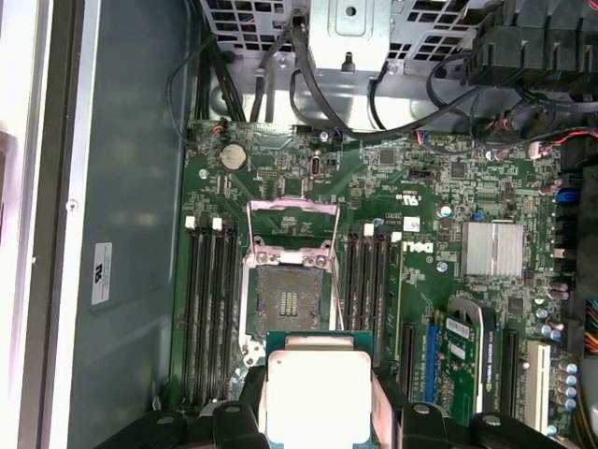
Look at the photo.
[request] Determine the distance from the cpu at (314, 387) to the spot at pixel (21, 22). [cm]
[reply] 38.7 centimeters
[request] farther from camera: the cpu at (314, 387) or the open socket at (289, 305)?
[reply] the open socket
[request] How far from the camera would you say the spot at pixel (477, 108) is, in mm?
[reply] 302 millimeters
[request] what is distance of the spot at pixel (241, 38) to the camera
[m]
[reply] 0.292 meters
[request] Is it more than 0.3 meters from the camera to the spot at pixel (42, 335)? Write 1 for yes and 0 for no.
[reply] 0
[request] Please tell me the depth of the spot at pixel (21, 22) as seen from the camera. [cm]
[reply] 32.0 centimeters
